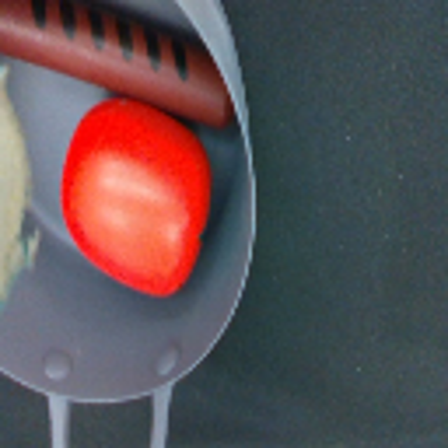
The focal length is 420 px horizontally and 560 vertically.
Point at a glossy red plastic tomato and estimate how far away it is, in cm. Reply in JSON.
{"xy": [138, 194], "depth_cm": 16.1}
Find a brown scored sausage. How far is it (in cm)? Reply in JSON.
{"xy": [131, 61], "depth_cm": 16.9}
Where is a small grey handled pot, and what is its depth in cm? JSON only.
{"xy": [208, 334], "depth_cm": 16.8}
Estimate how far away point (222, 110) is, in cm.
16.8
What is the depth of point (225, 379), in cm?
24.9
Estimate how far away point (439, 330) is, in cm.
21.6
